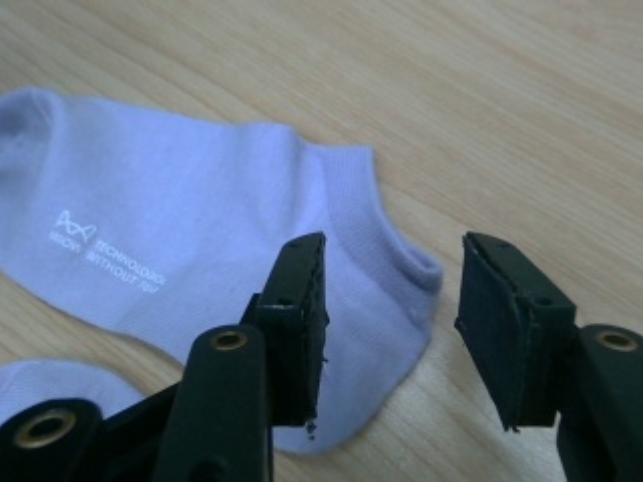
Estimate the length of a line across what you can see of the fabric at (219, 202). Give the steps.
Actual size ≈ 7.8 cm
Edge pixels: (135, 336), (269, 124)
Size in the image = √((269 - 135)² + (336 - 124)²) = 251 px
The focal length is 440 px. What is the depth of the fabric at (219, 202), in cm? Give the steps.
Depth = focal length × actual size / size in the image = 440 × 7.8 / 251 = 13.7 cm
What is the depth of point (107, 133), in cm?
16.5
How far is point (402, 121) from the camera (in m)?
0.162
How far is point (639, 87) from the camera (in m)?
0.160
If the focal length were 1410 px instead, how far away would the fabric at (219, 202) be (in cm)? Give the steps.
Depth = focal length × actual size / size in the image = 1410 × 7.8 / 251 = 43.8 cm
